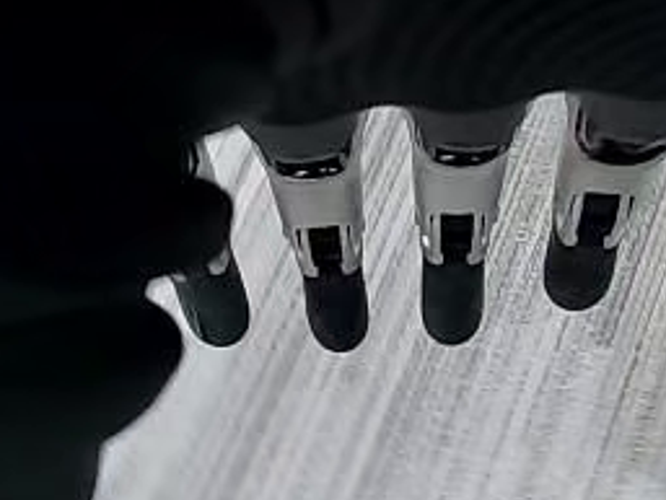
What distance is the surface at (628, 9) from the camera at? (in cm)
8.8 cm
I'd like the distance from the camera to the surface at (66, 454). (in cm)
6.1 cm
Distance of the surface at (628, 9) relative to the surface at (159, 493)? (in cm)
59.9 cm
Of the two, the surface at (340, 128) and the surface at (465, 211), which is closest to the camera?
the surface at (340, 128)
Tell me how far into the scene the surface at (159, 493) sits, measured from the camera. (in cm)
62.3 cm
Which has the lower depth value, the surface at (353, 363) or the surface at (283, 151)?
the surface at (283, 151)
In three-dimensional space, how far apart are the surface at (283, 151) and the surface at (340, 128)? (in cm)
1.4 cm
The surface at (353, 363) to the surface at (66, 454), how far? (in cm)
58.5 cm
